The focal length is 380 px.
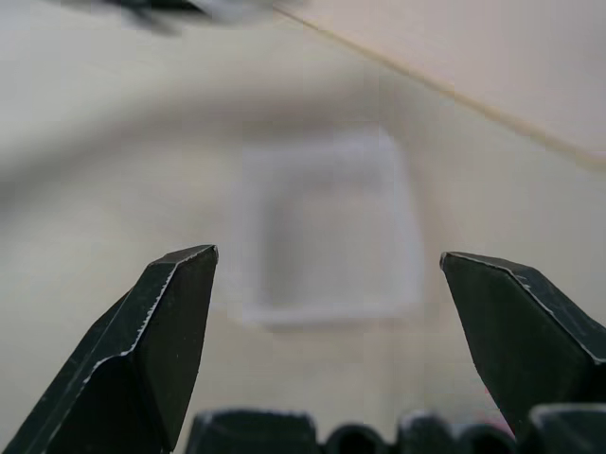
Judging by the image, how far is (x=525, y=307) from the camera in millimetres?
69

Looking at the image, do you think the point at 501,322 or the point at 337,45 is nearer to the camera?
the point at 501,322

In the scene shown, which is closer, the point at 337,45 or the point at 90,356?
the point at 90,356

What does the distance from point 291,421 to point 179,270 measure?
0.037 m

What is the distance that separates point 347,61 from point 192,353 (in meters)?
0.333

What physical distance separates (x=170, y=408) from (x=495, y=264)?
0.072 m

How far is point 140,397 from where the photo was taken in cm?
6.1

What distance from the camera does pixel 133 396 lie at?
60 millimetres

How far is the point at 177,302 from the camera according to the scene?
2.88 inches

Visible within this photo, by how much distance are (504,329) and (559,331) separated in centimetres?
1.4

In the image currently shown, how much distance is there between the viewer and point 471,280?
3.52 inches

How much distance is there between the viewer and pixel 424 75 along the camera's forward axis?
32.6 cm

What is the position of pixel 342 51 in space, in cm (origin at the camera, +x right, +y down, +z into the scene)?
(4.2, -16.9, 35.7)

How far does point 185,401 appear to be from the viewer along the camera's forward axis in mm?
74

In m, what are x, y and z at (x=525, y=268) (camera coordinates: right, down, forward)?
(0.047, 0.009, 0.076)

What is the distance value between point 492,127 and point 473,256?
235 mm

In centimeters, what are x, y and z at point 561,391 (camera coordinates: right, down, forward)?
(4.4, 2.8, 6.2)

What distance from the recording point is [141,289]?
0.069m

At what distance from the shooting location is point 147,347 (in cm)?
6.1

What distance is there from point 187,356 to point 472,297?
66 millimetres

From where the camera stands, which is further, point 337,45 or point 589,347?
point 337,45
